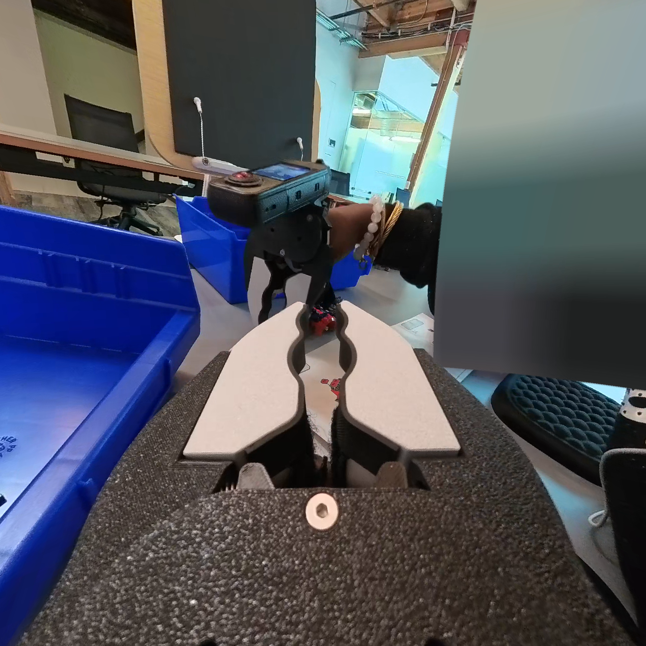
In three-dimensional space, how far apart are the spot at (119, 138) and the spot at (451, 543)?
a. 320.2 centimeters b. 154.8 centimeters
a. 320.2 centimeters
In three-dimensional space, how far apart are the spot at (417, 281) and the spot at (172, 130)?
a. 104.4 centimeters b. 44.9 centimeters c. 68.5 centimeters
b. 44.9 centimeters
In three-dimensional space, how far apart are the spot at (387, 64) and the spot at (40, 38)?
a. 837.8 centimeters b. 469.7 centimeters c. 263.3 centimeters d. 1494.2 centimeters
b. 469.7 centimeters
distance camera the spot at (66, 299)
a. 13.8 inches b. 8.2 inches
b. 8.2 inches
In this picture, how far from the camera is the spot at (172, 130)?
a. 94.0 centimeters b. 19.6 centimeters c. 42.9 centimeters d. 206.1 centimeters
c. 42.9 centimeters
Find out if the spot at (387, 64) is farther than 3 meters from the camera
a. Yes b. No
a. Yes
